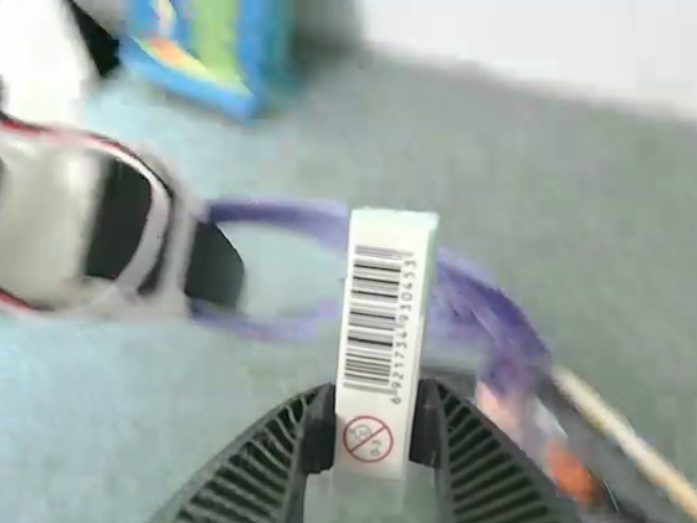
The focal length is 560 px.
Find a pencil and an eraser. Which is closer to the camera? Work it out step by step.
Pencil: pixel (672, 483), depth ≈ 28.8 cm
Eraser: pixel (387, 328), depth ≈ 11.8 cm
Compare the depths: 11.8 < 28.8
Closer to the camera: eraser
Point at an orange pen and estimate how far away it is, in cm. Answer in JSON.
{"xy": [572, 477], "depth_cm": 29.6}
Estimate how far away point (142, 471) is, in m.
0.35
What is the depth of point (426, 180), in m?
0.48
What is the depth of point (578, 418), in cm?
32.3
